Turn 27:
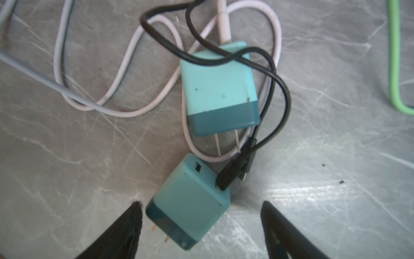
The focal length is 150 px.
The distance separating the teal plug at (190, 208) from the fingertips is 1 cm.
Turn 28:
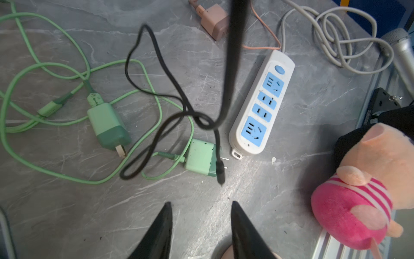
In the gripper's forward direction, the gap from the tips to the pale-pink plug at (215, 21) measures 24 cm.
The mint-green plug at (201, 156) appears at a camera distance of 19 cm.
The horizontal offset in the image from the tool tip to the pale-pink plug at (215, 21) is 2 cm to the right.
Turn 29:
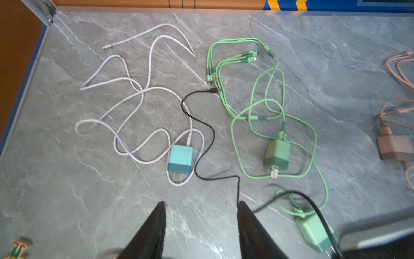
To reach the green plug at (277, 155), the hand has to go right.
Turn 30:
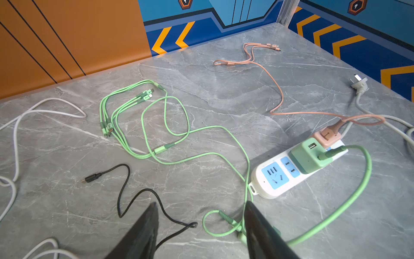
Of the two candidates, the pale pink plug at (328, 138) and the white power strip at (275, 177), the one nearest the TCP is the white power strip.
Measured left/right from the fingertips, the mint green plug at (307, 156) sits 16 cm to the right.
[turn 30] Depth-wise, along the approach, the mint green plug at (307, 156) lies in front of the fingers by 11 cm.
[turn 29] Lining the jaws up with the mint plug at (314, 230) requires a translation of 18 cm to the right and 16 cm down.
